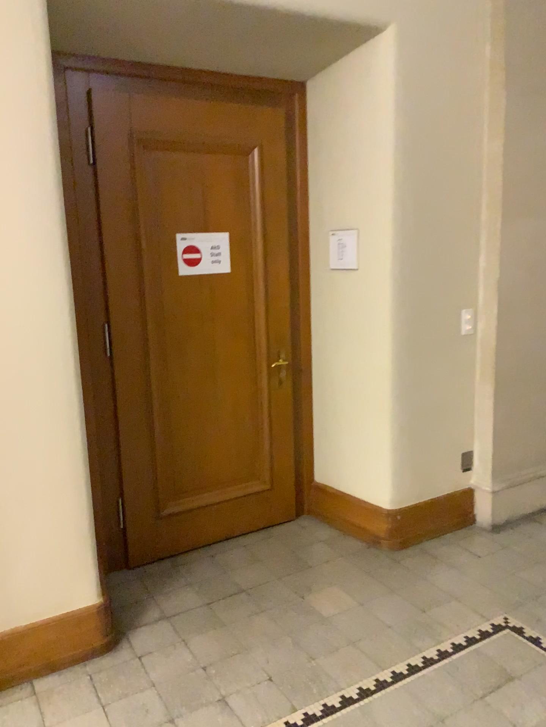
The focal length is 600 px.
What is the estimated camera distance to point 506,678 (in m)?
2.29

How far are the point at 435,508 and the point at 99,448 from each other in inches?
74.1

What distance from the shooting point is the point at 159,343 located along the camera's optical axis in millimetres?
3098

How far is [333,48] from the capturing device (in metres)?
2.99

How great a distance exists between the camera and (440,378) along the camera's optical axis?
3.38m

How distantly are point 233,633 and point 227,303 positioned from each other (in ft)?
5.36

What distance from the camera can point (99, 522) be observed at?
308 centimetres

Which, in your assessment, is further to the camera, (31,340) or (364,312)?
(364,312)

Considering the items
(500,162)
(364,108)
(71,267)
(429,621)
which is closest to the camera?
(71,267)

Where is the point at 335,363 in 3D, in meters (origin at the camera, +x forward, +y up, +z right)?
(3.48, -0.05, 0.37)

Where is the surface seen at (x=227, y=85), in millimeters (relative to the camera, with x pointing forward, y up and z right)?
(3105, 1395, -228)

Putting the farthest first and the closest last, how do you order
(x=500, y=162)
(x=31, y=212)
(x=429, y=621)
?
1. (x=500, y=162)
2. (x=429, y=621)
3. (x=31, y=212)

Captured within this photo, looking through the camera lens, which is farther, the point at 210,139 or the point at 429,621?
the point at 210,139

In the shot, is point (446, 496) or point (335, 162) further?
point (446, 496)

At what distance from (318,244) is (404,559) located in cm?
179

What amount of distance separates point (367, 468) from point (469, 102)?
2.06 metres

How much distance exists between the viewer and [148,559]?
322 cm

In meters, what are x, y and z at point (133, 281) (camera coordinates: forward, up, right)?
(2.98, 0.37, -0.68)

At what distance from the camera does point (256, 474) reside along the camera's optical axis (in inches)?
139

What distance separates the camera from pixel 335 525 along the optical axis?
3584mm

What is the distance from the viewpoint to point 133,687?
2.31 m

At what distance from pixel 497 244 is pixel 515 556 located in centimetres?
167

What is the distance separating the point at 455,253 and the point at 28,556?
8.35ft
